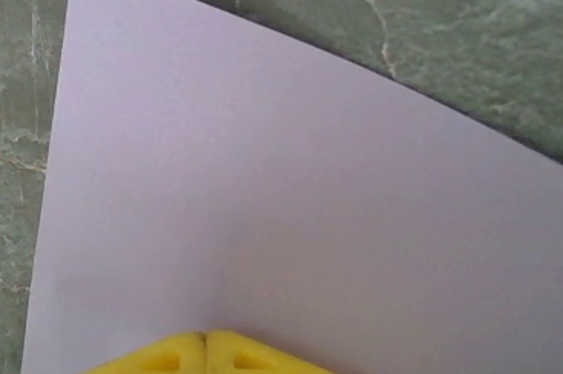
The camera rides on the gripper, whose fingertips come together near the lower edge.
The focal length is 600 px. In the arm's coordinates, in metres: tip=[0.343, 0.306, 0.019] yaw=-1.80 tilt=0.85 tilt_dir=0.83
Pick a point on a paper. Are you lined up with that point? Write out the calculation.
Paper: pixel (246, 183)
Going straight down, the gripper lands at: (224, 356)
Error right in the image: about 0.006 m
Error up in the image: about 0.029 m
Image right, in the arm's axes = (cos(yaw), sin(yaw)) = (cos(-1.80), sin(-1.80)) = (-0.227, -0.974)
Image up, in the arm's axes = (-sin(yaw), cos(yaw)) = (0.974, -0.227)
Move = error right * image right + error up * image up = 0.006 * (-0.227, -0.974) + 0.029 * (0.974, -0.227) = (0.027, -0.012) m
Goal = tip + move = (0.343, 0.306) + (0.027, -0.012) = (0.370, 0.294) m
Length of the move = sqrt(0.027^2 + (-0.012)^2) = 0.030 m
Lined up (within 0.02 m)? 0.030 >= 0.02, so no
